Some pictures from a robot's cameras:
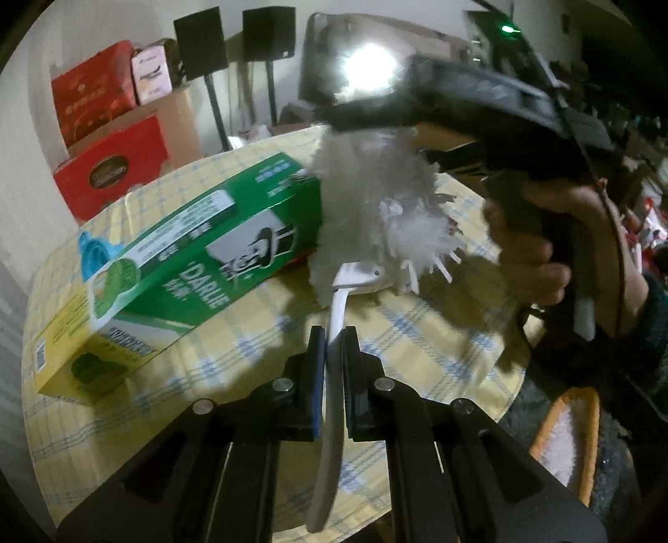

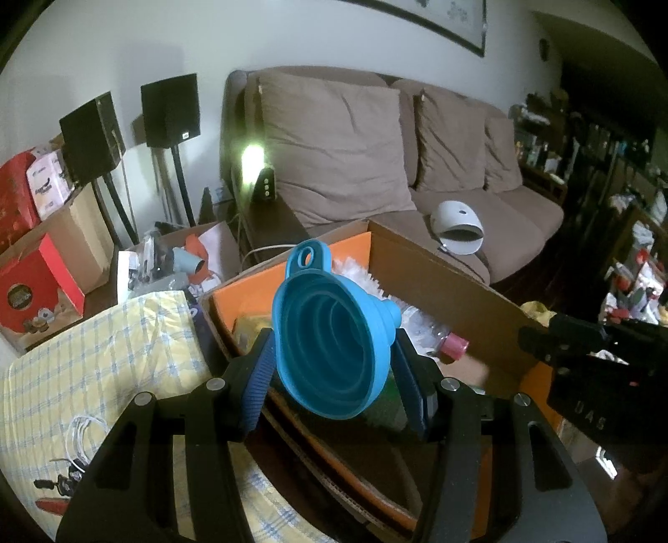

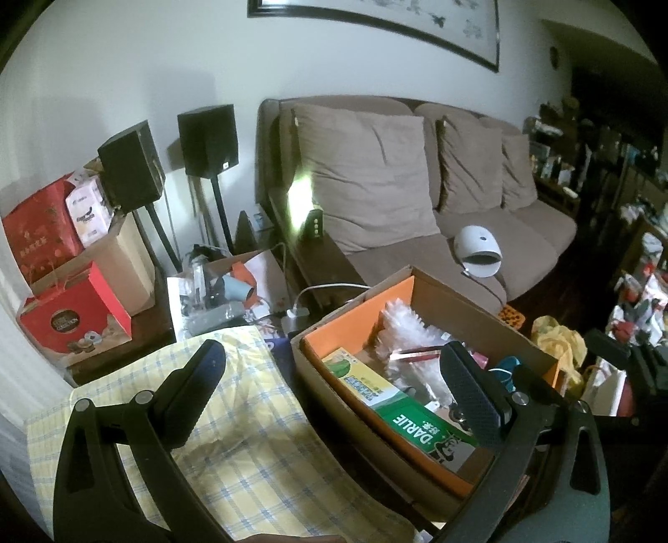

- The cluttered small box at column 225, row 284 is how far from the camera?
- about 67.0 cm
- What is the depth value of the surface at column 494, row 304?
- about 71.9 cm
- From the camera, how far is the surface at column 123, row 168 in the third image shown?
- about 47.5 cm
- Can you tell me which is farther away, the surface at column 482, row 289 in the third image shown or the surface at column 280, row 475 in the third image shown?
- the surface at column 482, row 289 in the third image shown
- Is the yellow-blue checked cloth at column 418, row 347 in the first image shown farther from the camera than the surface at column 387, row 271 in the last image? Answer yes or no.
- no
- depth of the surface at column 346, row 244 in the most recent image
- about 83.3 cm
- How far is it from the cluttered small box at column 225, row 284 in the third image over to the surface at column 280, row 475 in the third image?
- about 53.9 cm
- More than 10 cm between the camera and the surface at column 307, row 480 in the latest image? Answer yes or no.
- yes
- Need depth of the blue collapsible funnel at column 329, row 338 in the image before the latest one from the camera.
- about 11.9 cm
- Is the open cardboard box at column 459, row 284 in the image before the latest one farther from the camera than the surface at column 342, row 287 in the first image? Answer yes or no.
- yes
